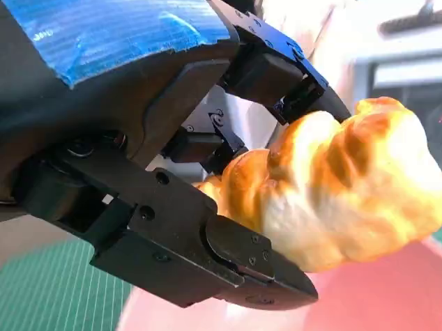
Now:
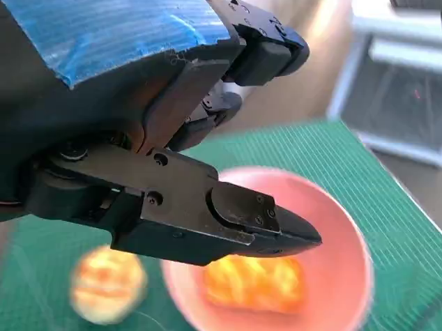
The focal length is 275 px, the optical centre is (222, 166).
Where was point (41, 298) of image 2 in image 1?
out of view
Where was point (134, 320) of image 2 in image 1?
out of view
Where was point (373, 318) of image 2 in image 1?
out of view
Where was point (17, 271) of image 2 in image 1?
out of view
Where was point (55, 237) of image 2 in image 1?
out of view
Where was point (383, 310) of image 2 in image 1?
out of view
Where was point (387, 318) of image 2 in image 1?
out of view
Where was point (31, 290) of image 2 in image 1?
out of view
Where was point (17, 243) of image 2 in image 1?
out of view
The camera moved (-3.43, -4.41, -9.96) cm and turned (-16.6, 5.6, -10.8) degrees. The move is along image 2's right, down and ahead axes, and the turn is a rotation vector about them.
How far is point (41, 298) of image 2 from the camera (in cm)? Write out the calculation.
In image 1: out of view, so can't triangulate
Depth ~ 32.6 cm
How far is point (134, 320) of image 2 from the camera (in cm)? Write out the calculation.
In image 1: out of view, so can't triangulate
Depth ~ 31.0 cm
